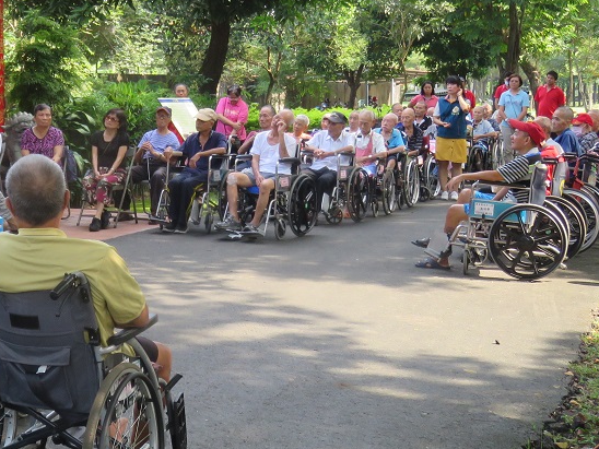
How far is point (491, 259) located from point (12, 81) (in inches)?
309

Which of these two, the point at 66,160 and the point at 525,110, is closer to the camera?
the point at 66,160

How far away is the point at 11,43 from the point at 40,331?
13.6m

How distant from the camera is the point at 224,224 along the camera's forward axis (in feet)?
35.5

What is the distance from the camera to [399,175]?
13.5 metres

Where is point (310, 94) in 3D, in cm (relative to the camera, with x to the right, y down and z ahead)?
(39, -457, 3508)

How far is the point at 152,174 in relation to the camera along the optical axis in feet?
36.4

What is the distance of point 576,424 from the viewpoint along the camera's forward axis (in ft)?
17.2

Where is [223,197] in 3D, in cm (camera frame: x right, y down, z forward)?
(-84, -30, 1097)

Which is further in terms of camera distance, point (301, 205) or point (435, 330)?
point (301, 205)

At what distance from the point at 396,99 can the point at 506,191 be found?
125 feet

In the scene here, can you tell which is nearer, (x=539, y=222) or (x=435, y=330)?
(x=435, y=330)

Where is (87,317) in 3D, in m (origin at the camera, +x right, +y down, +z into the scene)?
(-0.73, 0.32, 3.41)

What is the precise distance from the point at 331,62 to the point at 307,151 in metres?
22.5

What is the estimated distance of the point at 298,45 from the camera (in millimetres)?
33551

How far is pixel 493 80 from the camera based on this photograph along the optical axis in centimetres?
5477

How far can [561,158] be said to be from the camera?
951cm

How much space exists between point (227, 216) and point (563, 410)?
230 inches

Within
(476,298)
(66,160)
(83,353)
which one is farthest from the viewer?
(66,160)

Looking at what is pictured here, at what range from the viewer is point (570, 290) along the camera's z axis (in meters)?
8.66

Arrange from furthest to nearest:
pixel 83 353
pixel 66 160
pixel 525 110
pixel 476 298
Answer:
pixel 525 110, pixel 66 160, pixel 476 298, pixel 83 353

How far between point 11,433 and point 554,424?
2.75 metres

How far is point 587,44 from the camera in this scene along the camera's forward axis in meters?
48.5
